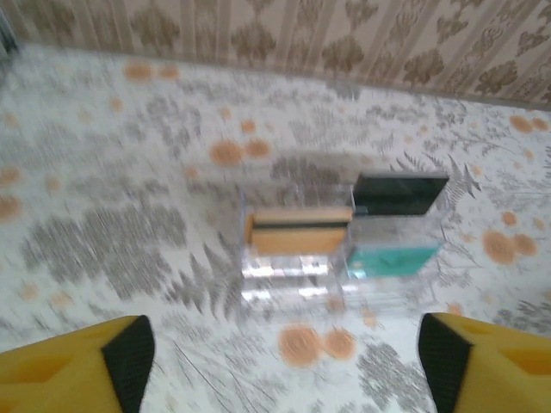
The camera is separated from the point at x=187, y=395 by 287mm.
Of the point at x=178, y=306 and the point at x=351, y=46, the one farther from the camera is the point at x=351, y=46.
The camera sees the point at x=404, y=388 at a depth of 321mm.
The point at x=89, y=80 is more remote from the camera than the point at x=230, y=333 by 123mm.
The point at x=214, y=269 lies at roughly 345mm from the camera.
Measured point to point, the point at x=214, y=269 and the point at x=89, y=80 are 312mm apart.
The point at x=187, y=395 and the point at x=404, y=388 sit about 204mm from each other.
